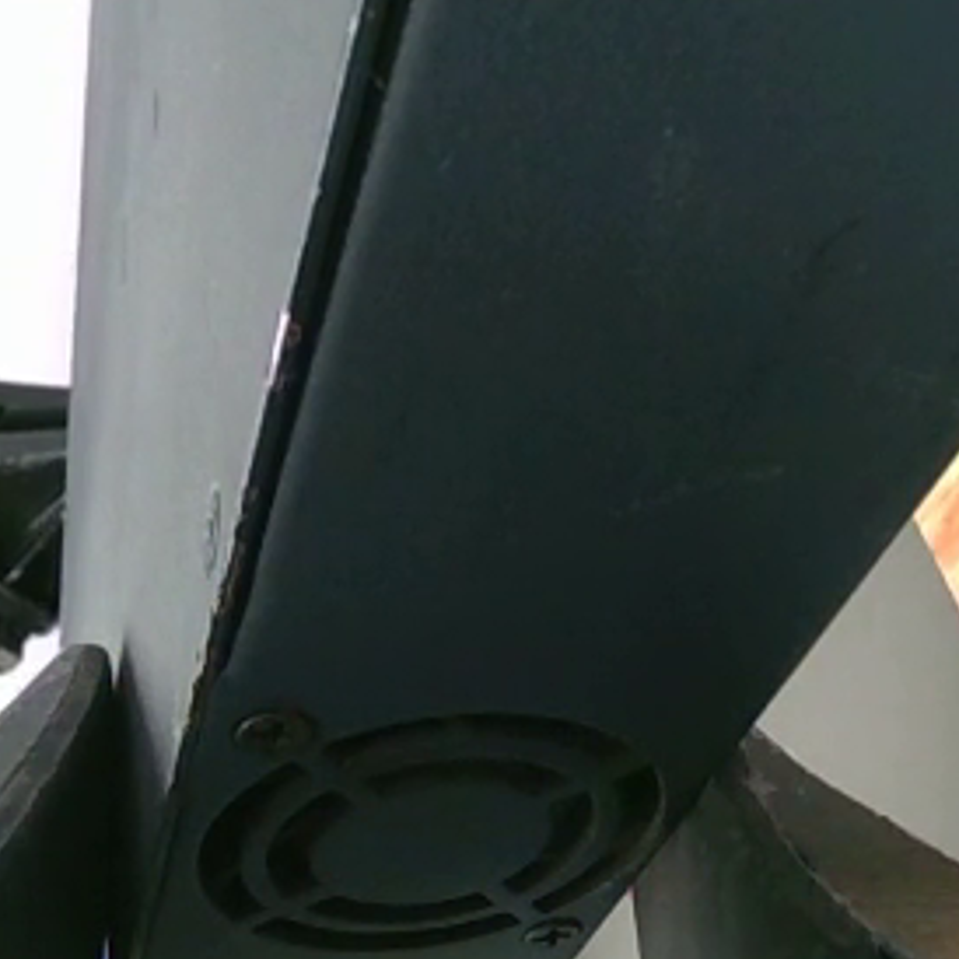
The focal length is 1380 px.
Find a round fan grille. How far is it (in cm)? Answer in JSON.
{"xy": [442, 831], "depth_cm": 10.8}
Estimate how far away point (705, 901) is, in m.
0.111
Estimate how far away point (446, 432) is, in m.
0.074
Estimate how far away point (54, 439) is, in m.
0.420
